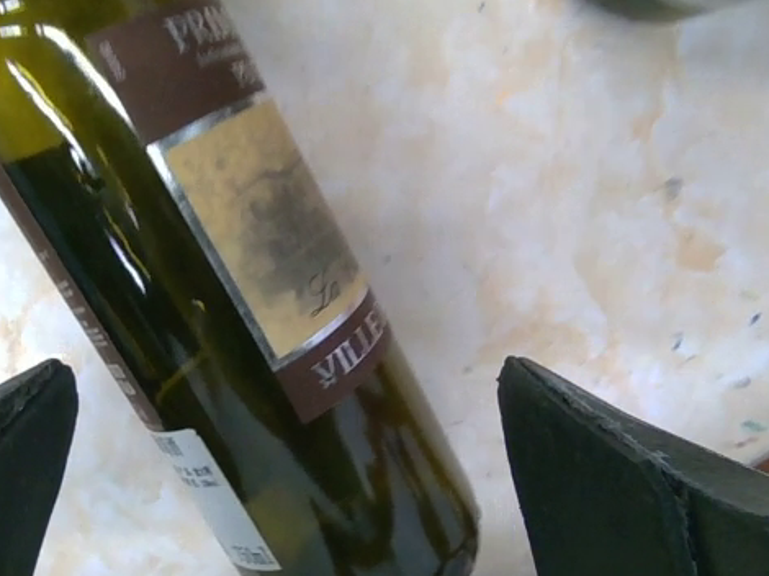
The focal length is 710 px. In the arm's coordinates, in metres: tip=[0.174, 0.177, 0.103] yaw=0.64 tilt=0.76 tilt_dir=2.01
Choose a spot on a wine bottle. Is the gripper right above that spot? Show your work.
Wine bottle: at (110, 103)
Going straight down, the gripper lands at: (275, 358)
Gap right in the picture: about -0.036 m
Gap up in the picture: about 0.058 m
Picture right, in the arm's axes = (cos(yaw), sin(yaw)) = (cos(0.64), sin(0.64)) = (0.802, 0.597)
Picture up, in the arm's axes = (-sin(yaw), cos(yaw)) = (-0.597, 0.802)
Move = gap right * picture right + gap up * picture up = -0.036 * (0.802, 0.597) + 0.058 * (-0.597, 0.802) = (-0.063, 0.025) m
New position = tip + move = (0.174, 0.177) + (-0.063, 0.025) = (0.111, 0.202) m
Length of the move = sqrt((-0.063)^2 + 0.025^2) = 0.068 m
Lined up (within 0.02 m)? 0.068 >= 0.02, so no
